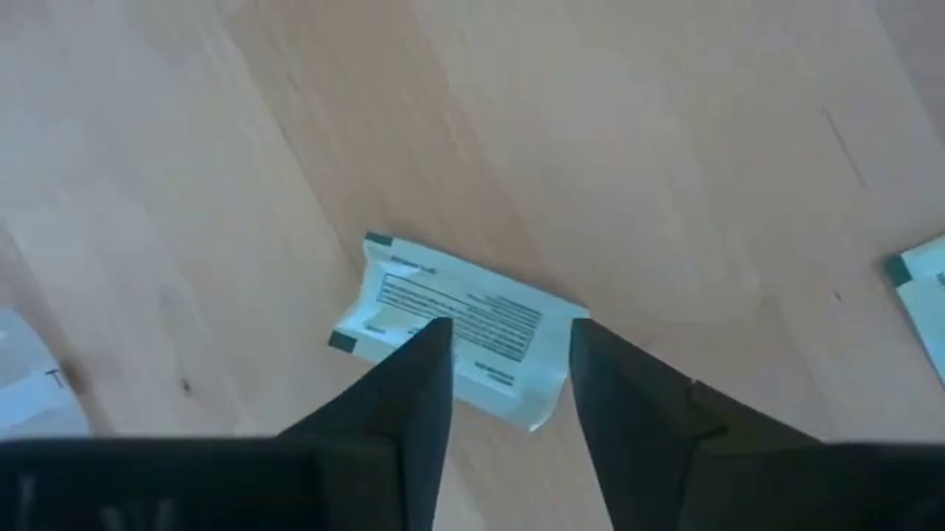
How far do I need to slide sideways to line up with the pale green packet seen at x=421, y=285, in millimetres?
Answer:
24 millimetres left, approximately.
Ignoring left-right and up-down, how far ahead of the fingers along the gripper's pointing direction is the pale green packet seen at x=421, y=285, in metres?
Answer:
The pale green packet seen at x=421, y=285: 0.018 metres.
